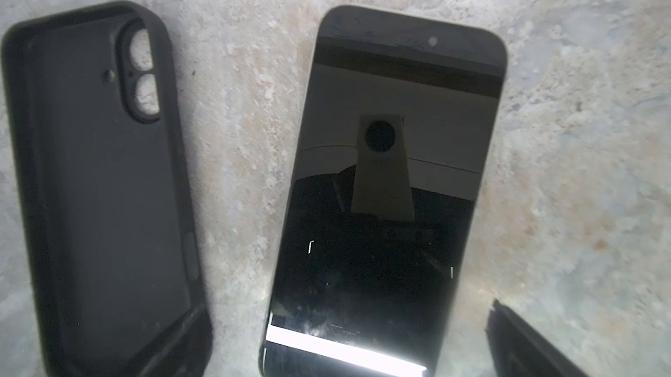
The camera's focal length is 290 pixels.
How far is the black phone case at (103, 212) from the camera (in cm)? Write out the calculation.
True span ≈ 7.6 cm
Edges: (24, 224), (190, 201)
Span in the image = √((190 - 24)² + (224 - 201)²) = 168 px
Depth = focal length × true span / span in the image = 290 × 7.6 / 168 = 13.1 cm
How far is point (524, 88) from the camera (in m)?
0.111
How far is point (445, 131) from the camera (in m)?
0.108
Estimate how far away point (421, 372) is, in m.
0.115
